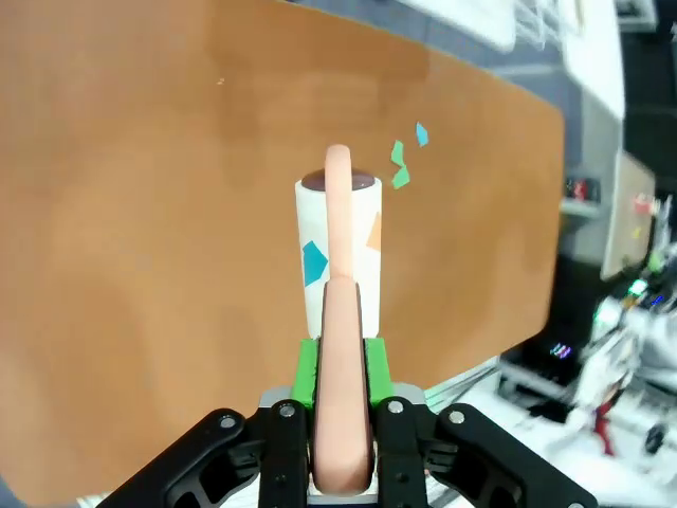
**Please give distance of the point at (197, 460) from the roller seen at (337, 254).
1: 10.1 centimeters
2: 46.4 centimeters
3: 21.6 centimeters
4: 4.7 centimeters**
1

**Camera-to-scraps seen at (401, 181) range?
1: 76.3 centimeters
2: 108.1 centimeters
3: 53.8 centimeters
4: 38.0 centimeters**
3

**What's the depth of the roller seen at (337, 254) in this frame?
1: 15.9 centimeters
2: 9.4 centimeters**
1

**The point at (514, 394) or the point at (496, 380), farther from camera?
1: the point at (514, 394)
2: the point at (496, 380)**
1

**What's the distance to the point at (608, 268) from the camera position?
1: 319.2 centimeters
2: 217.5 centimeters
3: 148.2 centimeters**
3

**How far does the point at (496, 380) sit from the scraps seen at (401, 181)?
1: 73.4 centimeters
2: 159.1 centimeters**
1

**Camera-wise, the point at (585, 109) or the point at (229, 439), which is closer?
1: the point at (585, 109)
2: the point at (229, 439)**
2

